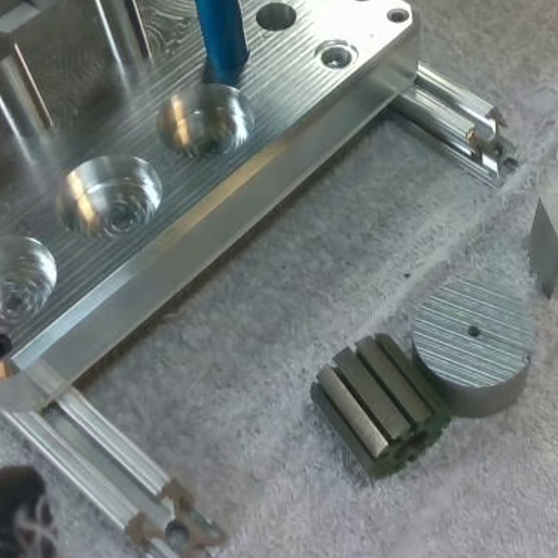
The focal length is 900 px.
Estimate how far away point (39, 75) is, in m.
0.383
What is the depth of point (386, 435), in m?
0.320
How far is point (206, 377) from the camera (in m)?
0.367
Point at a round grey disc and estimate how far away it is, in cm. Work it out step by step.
Location: (473, 332)
Edge pixels: (452, 412), (488, 286)
Apparent size = sqrt((488 - 452)**2 + (412 - 286)**2) = 131 px
Physical size ~ 5.1 cm
Distance from the camera = focal length * physical size / apparent size = 900 * 5.1 / 131 = 35.0 cm
